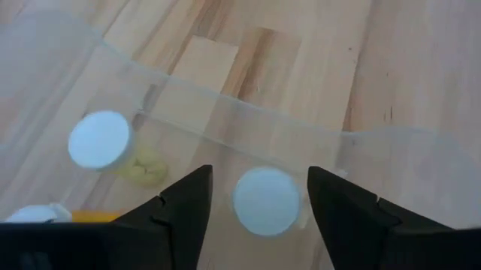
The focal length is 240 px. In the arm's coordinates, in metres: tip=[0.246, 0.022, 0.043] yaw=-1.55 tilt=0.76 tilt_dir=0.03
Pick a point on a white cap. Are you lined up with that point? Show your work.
White cap: pixel (264, 202)
Spot straight below the gripper: (264, 179)
Gap right in the picture ≈ 0.000 m
Gap up in the picture ≈ -0.012 m
Picture right, in the arm's axes = (cos(yaw), sin(yaw)) = (cos(-1.55), sin(-1.55)) = (0.021, -1.000)
Picture up, in the arm's axes = (-sin(yaw), cos(yaw)) = (1.000, 0.021)
Move = gap right * picture right + gap up * picture up = 0.000 * (0.021, -1.000) + (-0.012) * (1.000, 0.021) = (-0.012, 0.000) m
Goal = tip + move = (0.246, 0.022) + (-0.012, 0.000) = (0.234, 0.022) m
Length of the move = sqrt((-0.012)^2 + 0.000^2) = 0.012 m
Lined up (within 0.02 m)? 0.012 < 0.02, so yes
